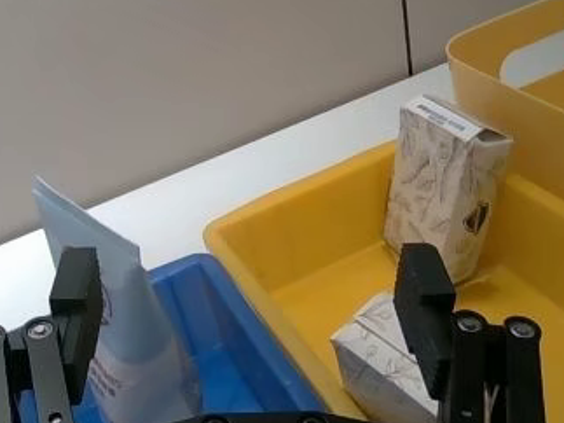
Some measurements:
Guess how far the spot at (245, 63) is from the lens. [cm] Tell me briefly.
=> Estimated at 61.0cm.
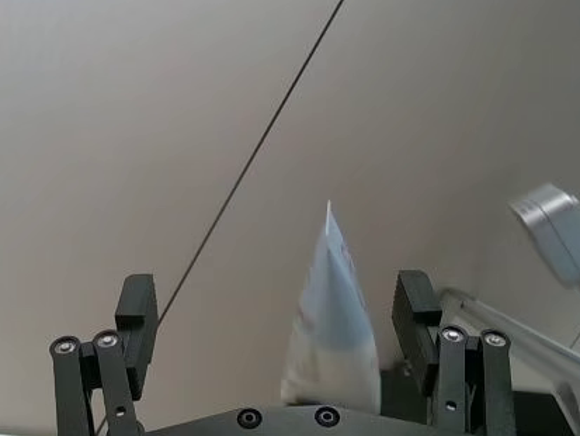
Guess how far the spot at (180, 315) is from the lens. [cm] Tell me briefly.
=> Estimated at 61.0cm.
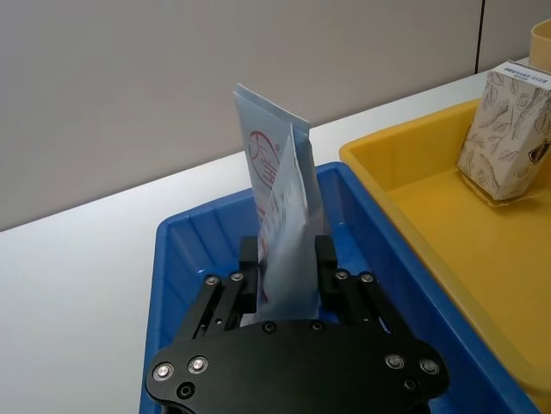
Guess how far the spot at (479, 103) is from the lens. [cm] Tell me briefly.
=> Estimated at 31.2cm.
